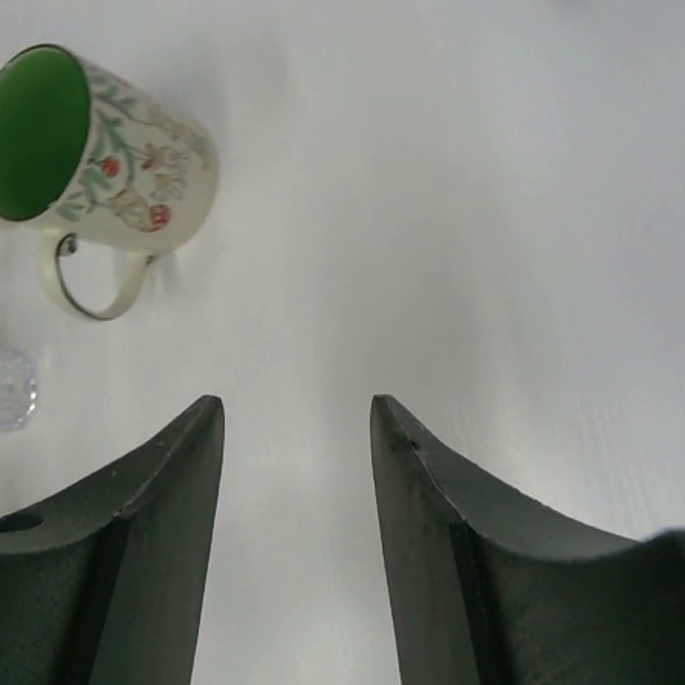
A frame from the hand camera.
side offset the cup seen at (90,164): Left 11.1 cm
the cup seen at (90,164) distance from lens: 31.5 cm
